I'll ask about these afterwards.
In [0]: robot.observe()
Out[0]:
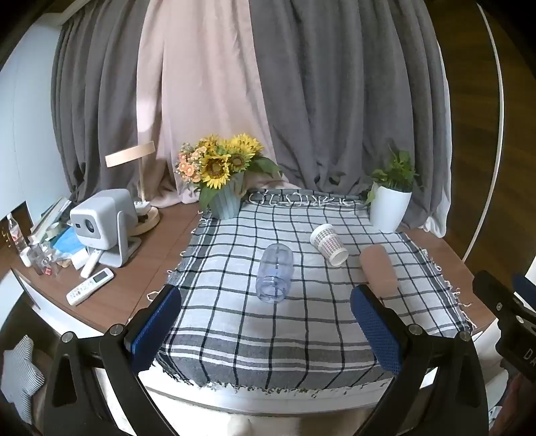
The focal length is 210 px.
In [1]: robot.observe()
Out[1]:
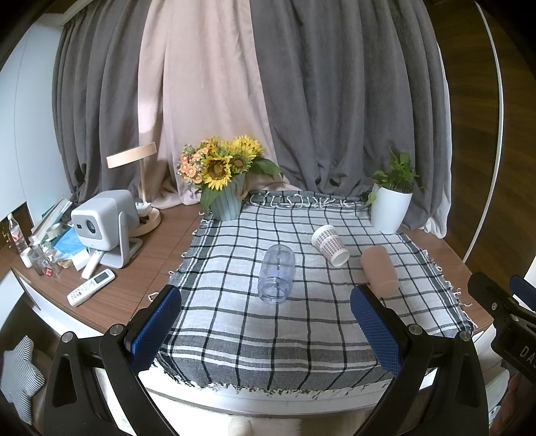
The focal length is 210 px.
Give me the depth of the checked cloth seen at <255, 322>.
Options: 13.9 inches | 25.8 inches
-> 13.9 inches
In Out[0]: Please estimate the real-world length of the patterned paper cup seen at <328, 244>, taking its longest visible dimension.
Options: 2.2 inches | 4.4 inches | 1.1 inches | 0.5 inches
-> 4.4 inches
